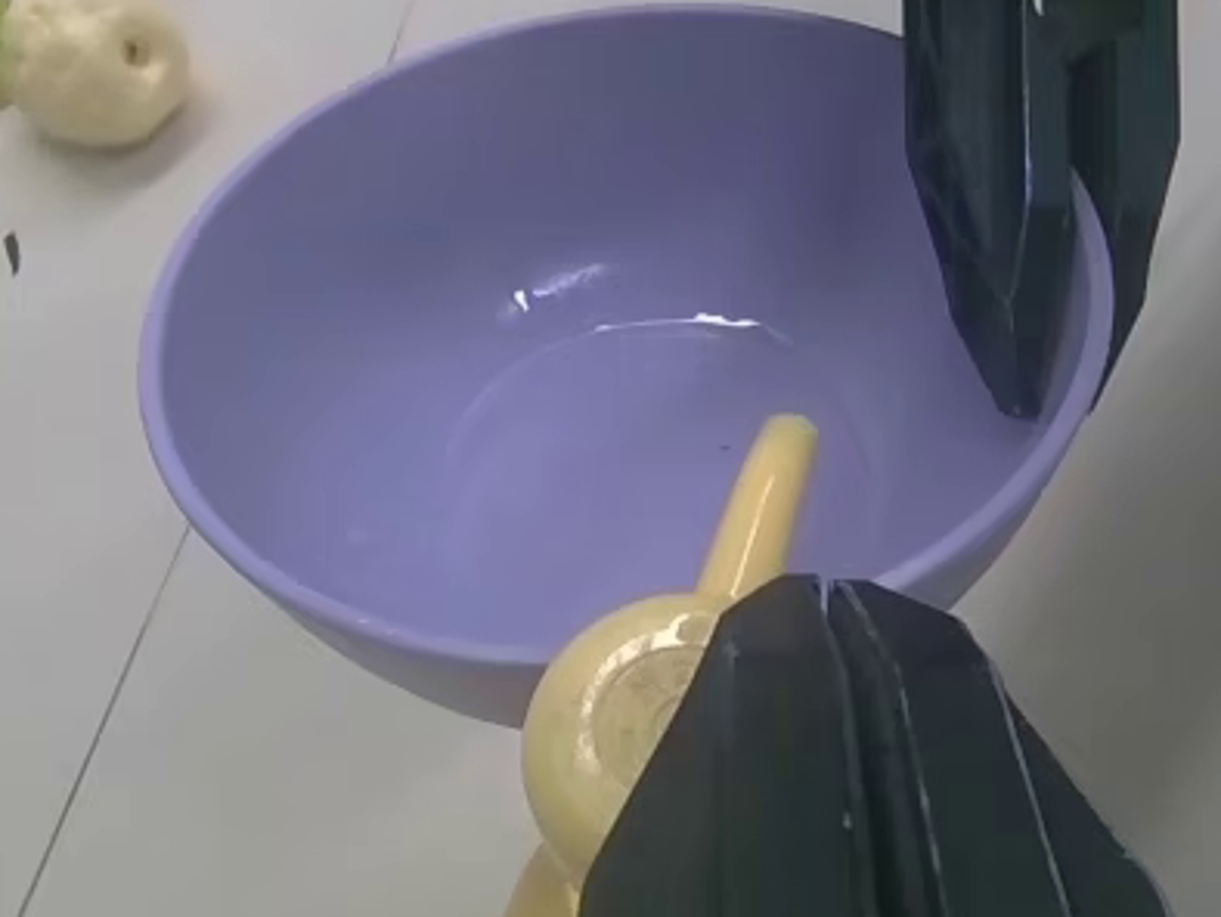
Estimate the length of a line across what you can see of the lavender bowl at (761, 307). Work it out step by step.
True size: about 12.9 cm
Edge pixels: (158, 471), (1094, 217)
Size in the image = sqrt((1094 - 158)^2 + (471 - 217)^2) = 970 px
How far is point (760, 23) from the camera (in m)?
0.205
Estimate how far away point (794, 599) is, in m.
0.085
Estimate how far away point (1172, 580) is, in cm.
34.0
